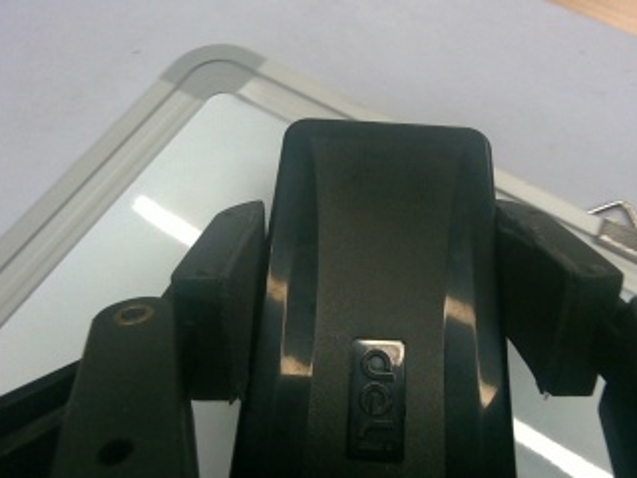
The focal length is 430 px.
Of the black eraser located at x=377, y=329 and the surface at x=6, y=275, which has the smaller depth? Going with the black eraser located at x=377, y=329.
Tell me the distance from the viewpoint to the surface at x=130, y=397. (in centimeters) Approximately 5.4cm.
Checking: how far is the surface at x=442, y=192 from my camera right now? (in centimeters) Close to 9.2cm.
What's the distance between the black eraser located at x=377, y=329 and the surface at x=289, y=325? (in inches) Somewhere around 0.6in.
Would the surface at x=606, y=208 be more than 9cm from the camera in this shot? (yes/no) yes
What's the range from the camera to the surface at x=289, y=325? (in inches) About 3.2in from the camera.
